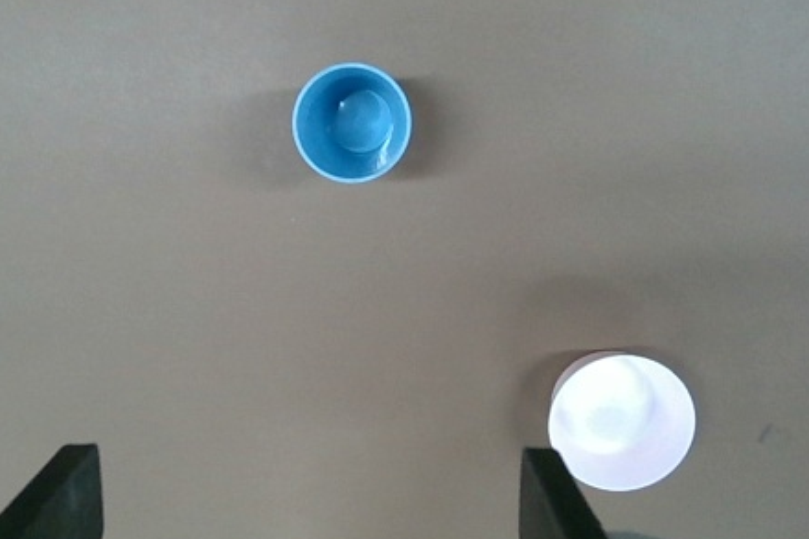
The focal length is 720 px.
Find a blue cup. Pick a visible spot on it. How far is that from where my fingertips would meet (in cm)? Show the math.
Where the fingertips would meet: at (310, 490), depth: about 16.4 cm
Blue cup: at (352, 116), depth: about 59.2 cm
Ahead = object depth - fingertip depth = 59.2 - 16.4 = 42.8 cm
Right of the fingertips: about 0.8 cm
Down from the fingertips: about -14.9 cm
Distance = sqrt(ahead^2 + right^2 + down^2) = sqrt(42.8^2 + 0.8^2 + (-14.9)^2) = 45.3 cm
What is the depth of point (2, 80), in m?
0.60
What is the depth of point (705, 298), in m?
0.60
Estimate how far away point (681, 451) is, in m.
0.59
